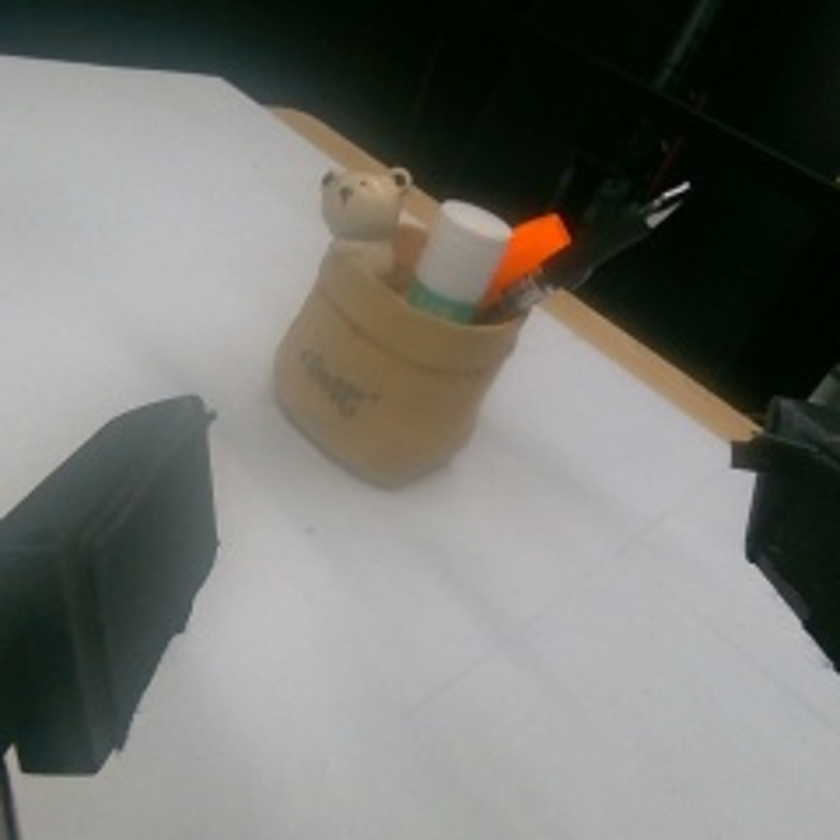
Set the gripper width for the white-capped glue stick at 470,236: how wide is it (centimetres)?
Approx. 2.4 centimetres

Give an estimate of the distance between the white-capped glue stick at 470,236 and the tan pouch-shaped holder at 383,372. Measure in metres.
Approx. 0.056 metres

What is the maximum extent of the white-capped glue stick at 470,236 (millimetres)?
Approx. 37 millimetres

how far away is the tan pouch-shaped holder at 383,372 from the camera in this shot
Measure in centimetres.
Approx. 26.6 centimetres

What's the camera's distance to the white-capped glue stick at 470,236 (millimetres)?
Approx. 245 millimetres

